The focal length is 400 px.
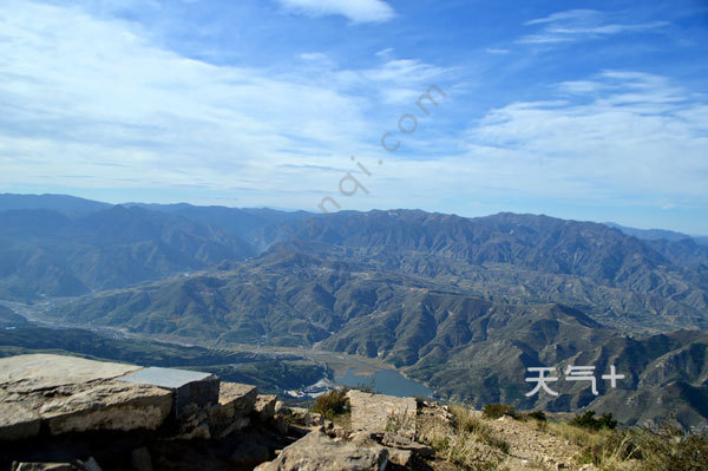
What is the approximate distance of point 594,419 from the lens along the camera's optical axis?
54.2ft

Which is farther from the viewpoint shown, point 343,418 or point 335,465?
point 343,418

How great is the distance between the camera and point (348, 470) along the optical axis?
555 cm

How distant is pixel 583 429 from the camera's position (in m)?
14.4

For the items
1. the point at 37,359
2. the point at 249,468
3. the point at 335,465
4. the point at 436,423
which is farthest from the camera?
the point at 436,423

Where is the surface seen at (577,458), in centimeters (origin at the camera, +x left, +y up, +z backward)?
(-547, -545, -969)

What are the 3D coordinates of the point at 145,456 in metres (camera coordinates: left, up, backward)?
(3.11, -3.30, -5.92)

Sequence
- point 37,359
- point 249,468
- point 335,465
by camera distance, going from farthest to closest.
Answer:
point 37,359 > point 249,468 > point 335,465

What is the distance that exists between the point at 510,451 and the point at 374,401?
4766mm

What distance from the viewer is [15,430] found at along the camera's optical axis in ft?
17.9

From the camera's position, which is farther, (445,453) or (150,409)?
(445,453)

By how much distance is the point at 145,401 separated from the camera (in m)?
6.49

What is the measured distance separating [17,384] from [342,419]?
8011 mm

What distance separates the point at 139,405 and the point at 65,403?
1.03 meters

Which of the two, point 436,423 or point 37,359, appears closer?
point 37,359

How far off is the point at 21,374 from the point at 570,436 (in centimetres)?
1398

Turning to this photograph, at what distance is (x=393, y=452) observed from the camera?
24.1 ft

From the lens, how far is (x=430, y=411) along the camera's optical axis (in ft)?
41.9

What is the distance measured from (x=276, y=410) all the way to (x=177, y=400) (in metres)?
4.14

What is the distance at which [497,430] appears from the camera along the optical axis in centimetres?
1234

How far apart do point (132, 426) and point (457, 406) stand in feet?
34.1

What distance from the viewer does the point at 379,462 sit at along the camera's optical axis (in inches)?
234

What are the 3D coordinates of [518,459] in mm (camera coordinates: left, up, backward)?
(-3901, -5314, -9391)
